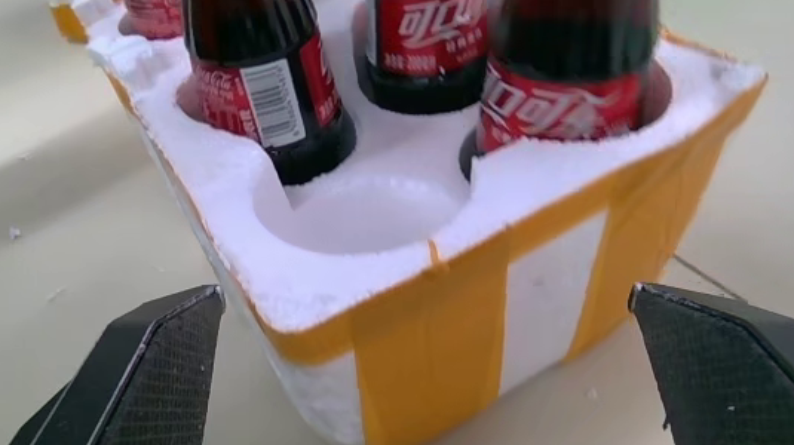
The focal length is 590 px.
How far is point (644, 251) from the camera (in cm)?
19.5
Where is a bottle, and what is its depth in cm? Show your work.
Position in the image: (422, 66)
Edges: (368, 14), (486, 14)
Span in pixels = 486 - 368 = 118 px
Real span ~ 4.4 cm
Depth = focal length * real span / span in pixels = 590 * 4.4 / 118 = 22.0 cm
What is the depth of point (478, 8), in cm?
21.7
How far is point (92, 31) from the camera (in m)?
0.27
